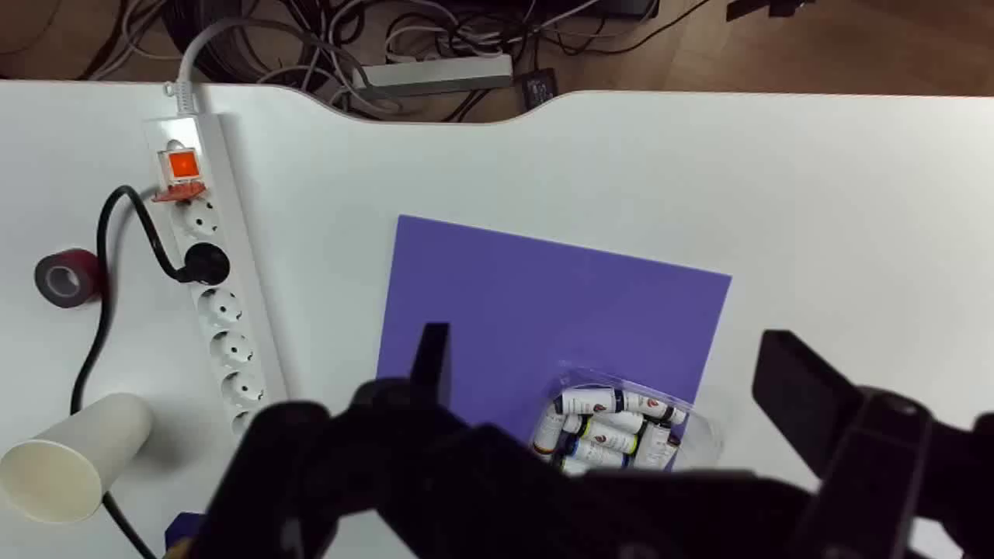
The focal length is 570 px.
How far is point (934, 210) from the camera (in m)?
0.534
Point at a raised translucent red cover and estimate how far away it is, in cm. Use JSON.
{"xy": [179, 192], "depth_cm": 47.6}
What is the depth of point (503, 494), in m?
0.083
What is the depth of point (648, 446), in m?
0.567
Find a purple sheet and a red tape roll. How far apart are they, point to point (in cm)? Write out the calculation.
Purple sheet: pixel (528, 310), depth ≈ 56.1 cm
Red tape roll: pixel (66, 278), depth ≈ 52.8 cm
Offset across the image ≈ 43.1 cm
Depth offset = 56.1 - 52.8 = 3.3 cm
Distance = √(offset across the image² + depth offset²) = √(43.1² + 3.3²) = 43.2 cm
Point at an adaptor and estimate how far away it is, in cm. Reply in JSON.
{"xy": [240, 286], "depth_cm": 51.8}
